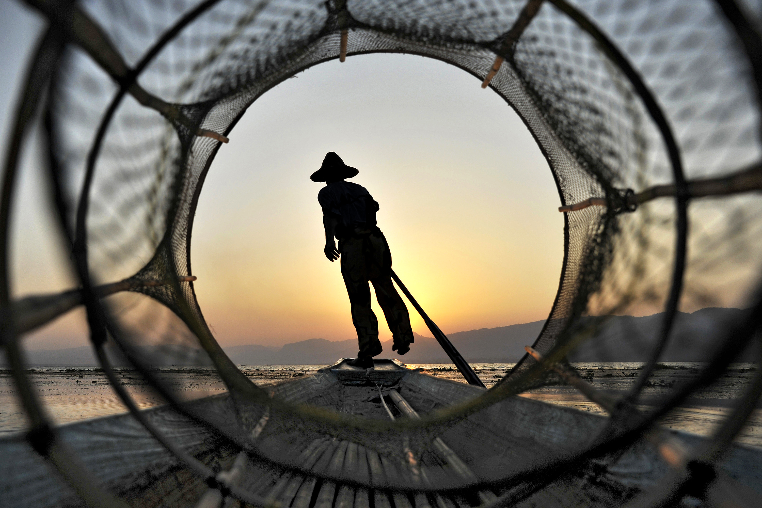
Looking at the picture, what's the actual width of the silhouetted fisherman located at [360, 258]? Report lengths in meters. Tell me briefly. Around 0.44 m across.
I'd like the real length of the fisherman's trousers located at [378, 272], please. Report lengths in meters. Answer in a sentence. I'd say 0.95 m.
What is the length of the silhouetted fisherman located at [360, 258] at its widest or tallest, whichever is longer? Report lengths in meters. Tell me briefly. Approximately 1.65 m.
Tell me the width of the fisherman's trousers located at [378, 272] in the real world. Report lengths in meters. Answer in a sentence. I'd estimate 0.35 m.
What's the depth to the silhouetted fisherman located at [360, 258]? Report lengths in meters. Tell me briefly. Maybe 3.39 m.
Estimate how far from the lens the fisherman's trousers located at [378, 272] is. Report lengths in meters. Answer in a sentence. Its depth is about 3.50 m.
